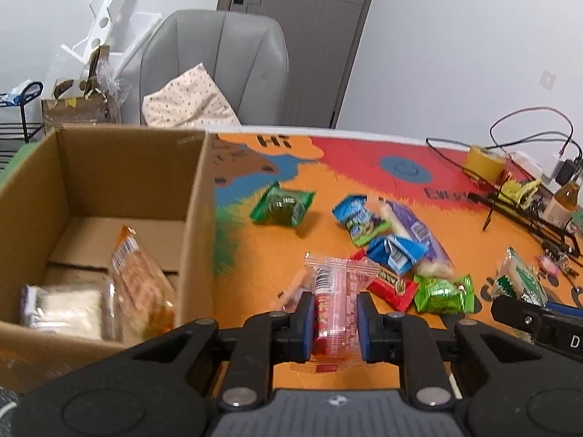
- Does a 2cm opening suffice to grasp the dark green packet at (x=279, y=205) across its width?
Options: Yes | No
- No
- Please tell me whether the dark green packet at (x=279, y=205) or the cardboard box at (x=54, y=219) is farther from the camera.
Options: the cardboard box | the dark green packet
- the dark green packet
